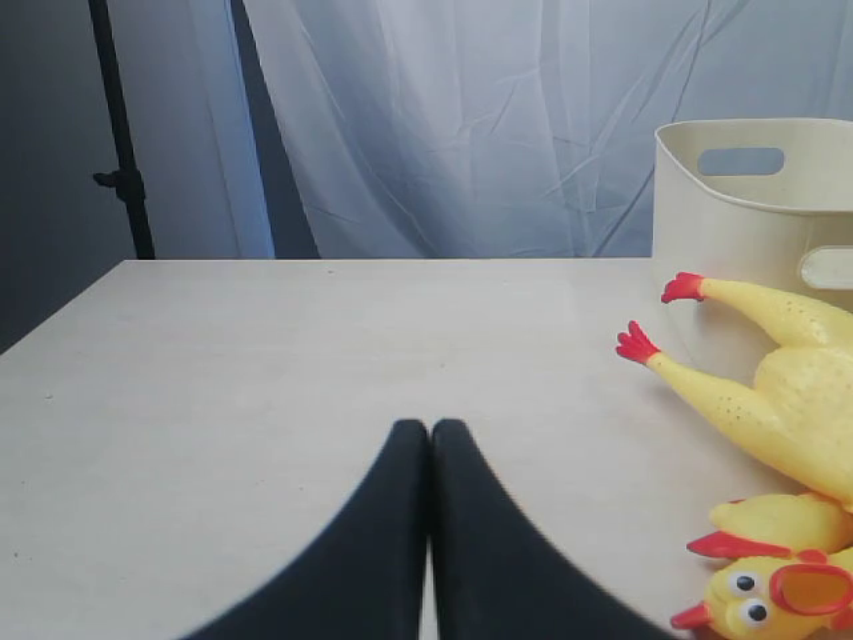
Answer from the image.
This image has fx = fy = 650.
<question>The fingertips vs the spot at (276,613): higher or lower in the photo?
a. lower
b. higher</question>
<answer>b</answer>
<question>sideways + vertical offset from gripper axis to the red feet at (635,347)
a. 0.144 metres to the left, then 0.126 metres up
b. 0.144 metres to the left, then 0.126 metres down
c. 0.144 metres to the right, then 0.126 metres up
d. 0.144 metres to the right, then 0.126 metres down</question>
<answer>d</answer>
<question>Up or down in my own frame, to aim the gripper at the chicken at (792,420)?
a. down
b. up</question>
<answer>a</answer>
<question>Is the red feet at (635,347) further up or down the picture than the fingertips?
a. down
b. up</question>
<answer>b</answer>
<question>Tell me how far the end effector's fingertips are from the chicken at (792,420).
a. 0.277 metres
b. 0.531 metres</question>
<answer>a</answer>
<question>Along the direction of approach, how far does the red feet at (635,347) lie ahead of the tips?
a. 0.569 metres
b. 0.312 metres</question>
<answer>b</answer>
